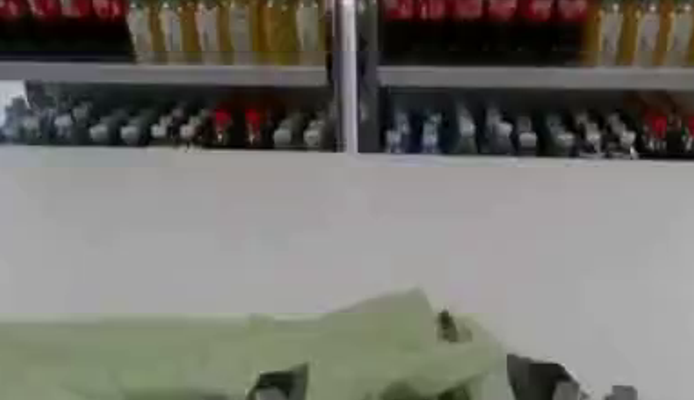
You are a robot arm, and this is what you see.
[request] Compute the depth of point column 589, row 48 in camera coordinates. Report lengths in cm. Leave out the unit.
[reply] 125.2
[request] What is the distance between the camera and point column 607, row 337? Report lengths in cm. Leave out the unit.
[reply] 35.0
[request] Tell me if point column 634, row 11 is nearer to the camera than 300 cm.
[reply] yes
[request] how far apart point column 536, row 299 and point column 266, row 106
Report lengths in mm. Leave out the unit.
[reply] 1176
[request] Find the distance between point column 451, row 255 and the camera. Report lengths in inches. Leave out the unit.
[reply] 17.7
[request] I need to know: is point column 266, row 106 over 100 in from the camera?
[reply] no
